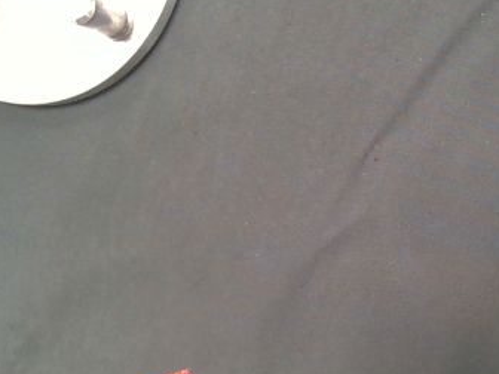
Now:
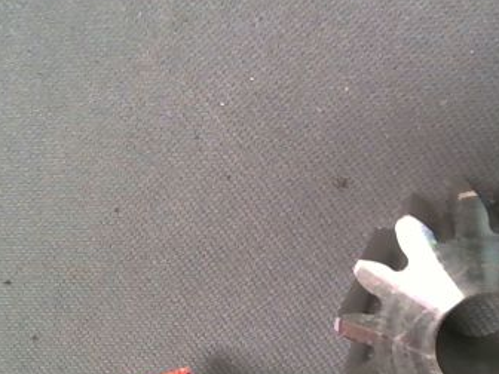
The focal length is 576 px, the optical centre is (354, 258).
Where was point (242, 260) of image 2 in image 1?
out of view
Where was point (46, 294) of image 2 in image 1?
out of view
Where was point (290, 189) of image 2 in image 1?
out of view
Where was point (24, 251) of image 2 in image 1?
out of view
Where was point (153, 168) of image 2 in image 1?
out of view
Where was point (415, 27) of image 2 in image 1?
out of view
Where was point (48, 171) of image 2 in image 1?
out of view
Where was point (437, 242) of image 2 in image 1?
out of view
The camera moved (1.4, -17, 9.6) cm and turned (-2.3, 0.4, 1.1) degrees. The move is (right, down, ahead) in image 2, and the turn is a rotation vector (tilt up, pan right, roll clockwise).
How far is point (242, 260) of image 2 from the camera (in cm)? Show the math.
Same point in image 1: out of view, so can't triangulate
Depth by eye ≈ 10.3 cm
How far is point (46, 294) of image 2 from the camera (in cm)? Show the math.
Same point in image 1: out of view, so can't triangulate
Depth by eye ≈ 10.9 cm
